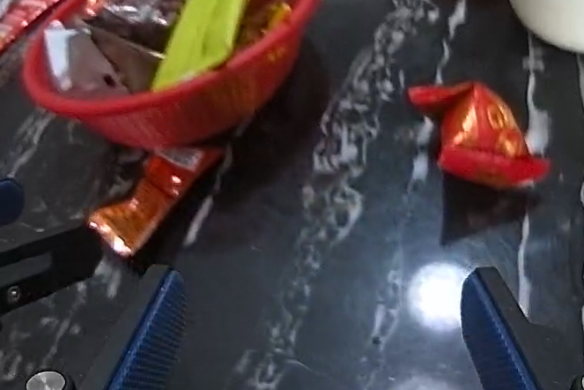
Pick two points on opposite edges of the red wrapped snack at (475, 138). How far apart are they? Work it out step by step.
Actual size ~ 5.6 cm
Opposite edges: (439, 87), (511, 189)
Apparent size = sqrt((511 - 439)**2 + (189 - 87)**2) = 125 px
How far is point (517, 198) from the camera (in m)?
0.229
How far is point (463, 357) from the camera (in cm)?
18.4
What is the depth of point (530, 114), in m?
0.264
